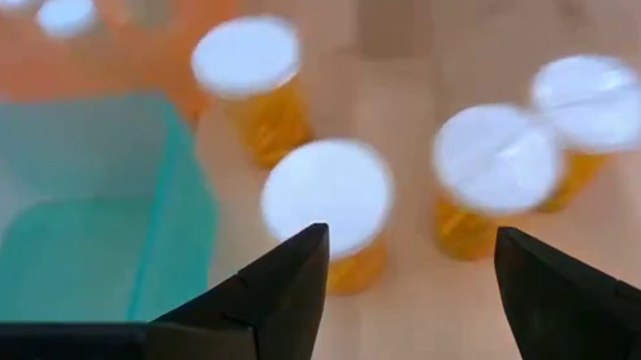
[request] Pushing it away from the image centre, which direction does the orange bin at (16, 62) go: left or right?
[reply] Left.
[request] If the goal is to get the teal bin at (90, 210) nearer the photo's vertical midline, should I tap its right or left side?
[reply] Left.
